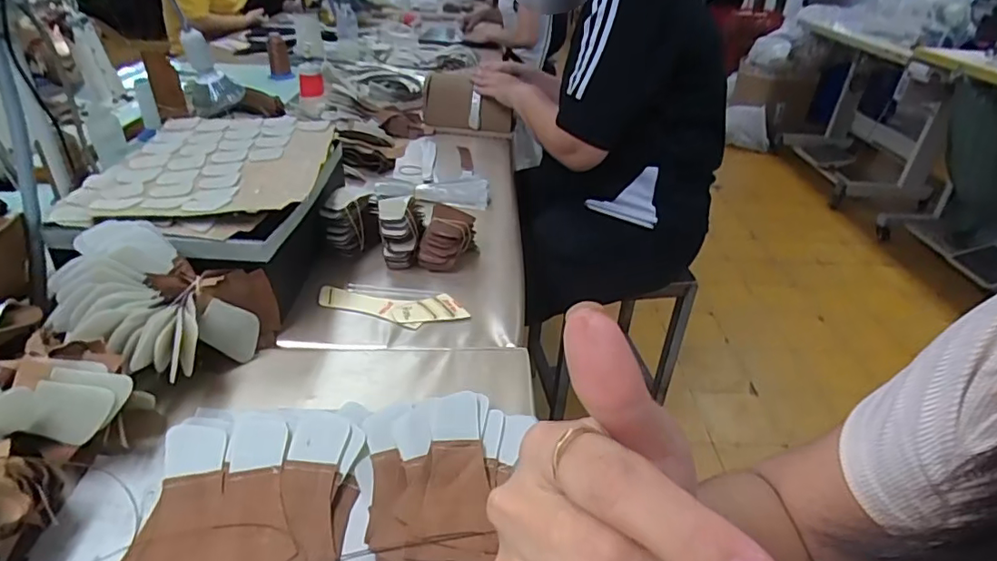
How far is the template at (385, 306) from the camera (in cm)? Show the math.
Opposite edges: (318, 303), (470, 314)
Physical size ≈ 19.2 cm
Apparent size = √((470 − 318)² + (314 − 303)²) = 152 px
Focal length ≈ 560 px
Distance from the camera = focal length × physical size ÷ apparent size = 560 × 19.2 ÷ 152 = 70.7 cm
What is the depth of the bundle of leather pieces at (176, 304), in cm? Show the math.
Opposite edges: (59, 268), (256, 354)
Physical size ≈ 21.6 cm
Apparent size = √((256 − 59)² + (354 − 268)²) = 215 px
Distance from the camera = focal length × physical size ÷ apparent size = 560 × 21.6 ÷ 215 = 56.3 cm
